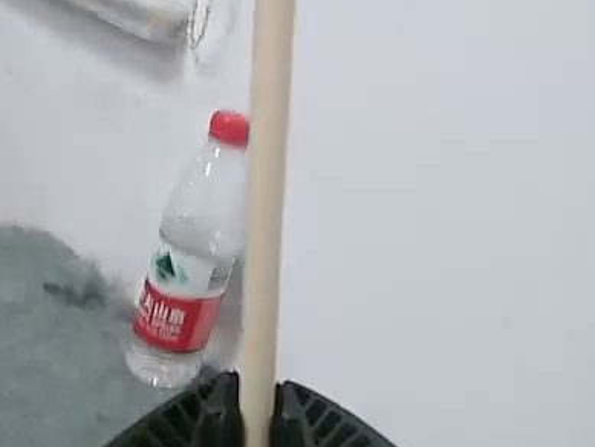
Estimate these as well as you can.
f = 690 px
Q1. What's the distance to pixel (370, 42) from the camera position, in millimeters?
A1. around 513 mm

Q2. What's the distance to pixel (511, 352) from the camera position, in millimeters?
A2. around 470 mm

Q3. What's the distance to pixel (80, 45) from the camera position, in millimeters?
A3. around 691 mm

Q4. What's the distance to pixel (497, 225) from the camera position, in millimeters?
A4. around 469 mm

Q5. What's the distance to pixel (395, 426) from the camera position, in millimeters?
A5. around 524 mm

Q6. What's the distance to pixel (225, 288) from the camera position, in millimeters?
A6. around 567 mm

